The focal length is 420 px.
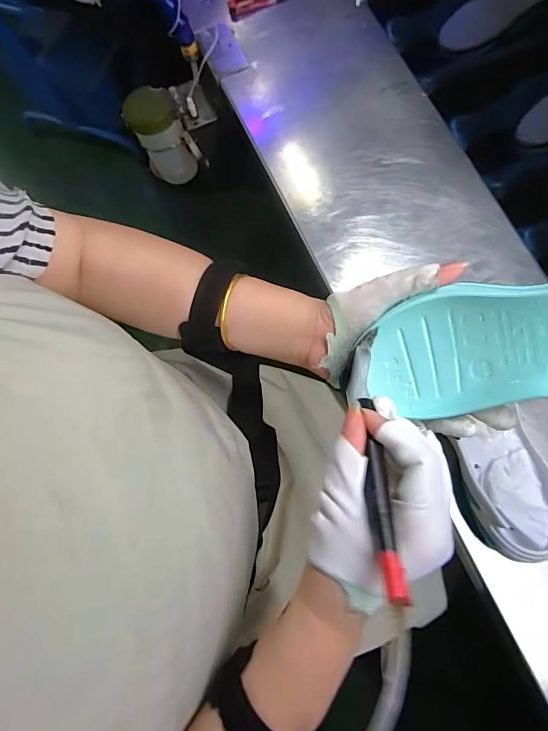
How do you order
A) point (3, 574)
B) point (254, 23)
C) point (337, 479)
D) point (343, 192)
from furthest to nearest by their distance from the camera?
point (254, 23) > point (343, 192) > point (337, 479) > point (3, 574)

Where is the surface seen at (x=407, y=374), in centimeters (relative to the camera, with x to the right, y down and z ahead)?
(9.9, 0.6, 29.7)

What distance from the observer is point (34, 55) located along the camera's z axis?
1.106m

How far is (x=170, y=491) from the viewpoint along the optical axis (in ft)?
0.788

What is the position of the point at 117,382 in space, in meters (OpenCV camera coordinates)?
(-0.081, 0.008, 0.232)

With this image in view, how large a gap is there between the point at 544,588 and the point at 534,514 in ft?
0.282

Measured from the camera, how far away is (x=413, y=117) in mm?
516

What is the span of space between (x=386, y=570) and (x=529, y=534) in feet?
0.781

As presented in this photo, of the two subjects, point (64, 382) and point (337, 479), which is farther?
point (337, 479)

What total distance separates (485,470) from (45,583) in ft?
1.242

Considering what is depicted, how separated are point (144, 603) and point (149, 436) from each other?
80mm

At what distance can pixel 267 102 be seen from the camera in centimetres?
54.9

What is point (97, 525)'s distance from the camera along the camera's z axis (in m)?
0.192

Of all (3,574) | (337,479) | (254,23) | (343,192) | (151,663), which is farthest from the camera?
(254,23)

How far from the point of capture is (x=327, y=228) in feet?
1.651

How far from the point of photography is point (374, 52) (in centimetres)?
54.1

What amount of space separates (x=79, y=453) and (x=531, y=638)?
1.453 ft

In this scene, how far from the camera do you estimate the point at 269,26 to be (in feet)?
1.865

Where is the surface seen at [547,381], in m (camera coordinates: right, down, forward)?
(0.167, 0.009, 0.240)

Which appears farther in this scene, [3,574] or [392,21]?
[392,21]

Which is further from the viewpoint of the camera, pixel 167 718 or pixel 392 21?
pixel 392 21

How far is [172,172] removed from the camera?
2.299 feet

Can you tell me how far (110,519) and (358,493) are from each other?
12.7 centimetres
